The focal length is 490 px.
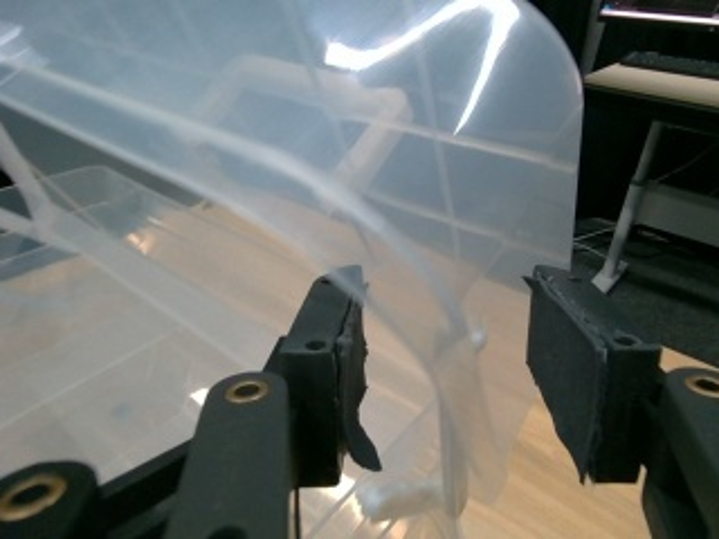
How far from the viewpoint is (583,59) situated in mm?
1798

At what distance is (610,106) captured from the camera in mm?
1027

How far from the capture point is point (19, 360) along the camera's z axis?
420 millimetres

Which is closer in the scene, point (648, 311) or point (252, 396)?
point (252, 396)

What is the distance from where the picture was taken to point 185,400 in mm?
373

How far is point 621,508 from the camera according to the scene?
313 millimetres

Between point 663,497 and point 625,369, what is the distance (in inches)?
0.76

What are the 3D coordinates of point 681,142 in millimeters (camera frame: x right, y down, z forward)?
(1119, -442, 1588)

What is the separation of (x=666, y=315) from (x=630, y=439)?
67.80 inches

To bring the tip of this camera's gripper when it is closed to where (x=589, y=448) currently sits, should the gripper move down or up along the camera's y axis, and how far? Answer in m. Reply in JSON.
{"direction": "down", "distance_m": 0.021}

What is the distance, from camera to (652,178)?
1.63m

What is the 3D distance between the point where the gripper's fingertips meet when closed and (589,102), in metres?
1.13

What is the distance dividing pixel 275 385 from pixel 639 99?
3.818 ft

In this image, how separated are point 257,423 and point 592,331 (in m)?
0.06

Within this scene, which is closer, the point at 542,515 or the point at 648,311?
the point at 542,515

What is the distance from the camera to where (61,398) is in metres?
0.39

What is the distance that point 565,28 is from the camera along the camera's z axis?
182.3 cm

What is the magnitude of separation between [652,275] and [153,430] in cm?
182.2

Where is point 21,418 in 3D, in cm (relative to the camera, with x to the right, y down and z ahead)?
(-24.2, 10.8, 37.2)

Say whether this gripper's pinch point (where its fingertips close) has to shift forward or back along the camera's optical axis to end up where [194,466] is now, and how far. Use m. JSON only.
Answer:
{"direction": "back", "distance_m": 0.053}

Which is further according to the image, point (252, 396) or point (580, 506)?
point (580, 506)

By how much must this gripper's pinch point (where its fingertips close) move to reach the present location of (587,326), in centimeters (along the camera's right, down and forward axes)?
(1.9, 0.1, -3.1)

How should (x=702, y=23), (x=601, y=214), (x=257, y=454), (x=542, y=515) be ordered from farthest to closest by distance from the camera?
1. (x=601, y=214)
2. (x=702, y=23)
3. (x=542, y=515)
4. (x=257, y=454)

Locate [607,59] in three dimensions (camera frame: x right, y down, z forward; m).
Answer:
(0.926, -0.785, 1.734)

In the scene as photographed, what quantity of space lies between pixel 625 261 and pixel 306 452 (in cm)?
198.8

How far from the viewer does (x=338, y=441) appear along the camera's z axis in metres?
0.08

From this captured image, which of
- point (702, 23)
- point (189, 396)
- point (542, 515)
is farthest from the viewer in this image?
point (702, 23)
